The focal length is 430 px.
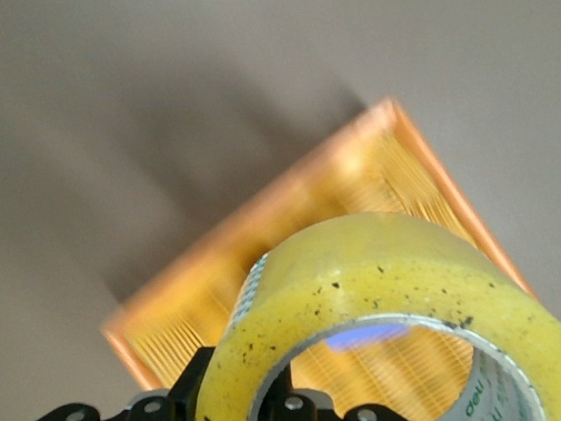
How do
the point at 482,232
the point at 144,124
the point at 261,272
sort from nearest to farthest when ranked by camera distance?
the point at 261,272 < the point at 482,232 < the point at 144,124

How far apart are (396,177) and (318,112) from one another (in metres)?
0.084

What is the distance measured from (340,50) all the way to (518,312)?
0.288 metres

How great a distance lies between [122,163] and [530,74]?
0.343 meters

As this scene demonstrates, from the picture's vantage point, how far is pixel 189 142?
1.205 feet

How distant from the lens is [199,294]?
37.1cm

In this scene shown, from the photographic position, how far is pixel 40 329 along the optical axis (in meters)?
0.408

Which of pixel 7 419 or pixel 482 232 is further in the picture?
pixel 7 419

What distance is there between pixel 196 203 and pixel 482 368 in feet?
0.905

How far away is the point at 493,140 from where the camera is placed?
350mm

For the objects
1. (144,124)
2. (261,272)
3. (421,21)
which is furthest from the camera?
(144,124)

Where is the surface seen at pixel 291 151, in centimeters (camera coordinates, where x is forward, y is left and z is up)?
(36.2, -0.9, 4.9)

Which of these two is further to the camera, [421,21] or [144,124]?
[144,124]

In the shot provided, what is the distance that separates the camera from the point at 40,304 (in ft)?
1.324

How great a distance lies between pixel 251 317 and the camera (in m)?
0.108

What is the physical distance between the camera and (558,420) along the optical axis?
0.107 metres

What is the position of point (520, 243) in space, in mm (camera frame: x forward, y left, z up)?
(363, -201, -28)

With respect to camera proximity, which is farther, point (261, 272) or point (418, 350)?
point (418, 350)

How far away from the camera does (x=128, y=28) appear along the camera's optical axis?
0.355m

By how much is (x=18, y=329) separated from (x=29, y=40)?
270mm

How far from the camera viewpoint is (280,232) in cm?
35.7

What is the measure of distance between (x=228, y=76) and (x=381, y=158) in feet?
0.470

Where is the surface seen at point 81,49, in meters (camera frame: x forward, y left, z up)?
(0.361, 0.170, 0.138)
